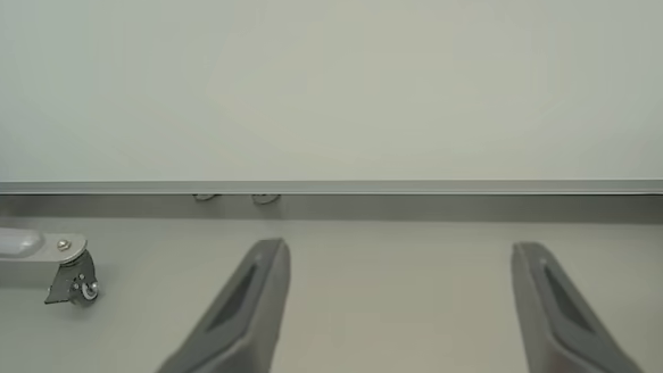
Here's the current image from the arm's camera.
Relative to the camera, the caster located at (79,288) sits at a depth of 67.4 centimeters.
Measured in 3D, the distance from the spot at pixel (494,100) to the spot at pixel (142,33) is 37.1 centimeters.
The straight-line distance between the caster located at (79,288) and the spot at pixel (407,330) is 38.9 centimeters.
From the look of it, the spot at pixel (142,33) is 60.6 centimeters from the camera.
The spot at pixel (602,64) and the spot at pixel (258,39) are 33.6 centimeters apart.
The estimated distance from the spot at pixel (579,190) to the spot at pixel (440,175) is 15.4 centimeters.
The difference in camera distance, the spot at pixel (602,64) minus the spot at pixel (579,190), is -8.8 centimeters.
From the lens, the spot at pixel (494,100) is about 55.8 centimeters away.
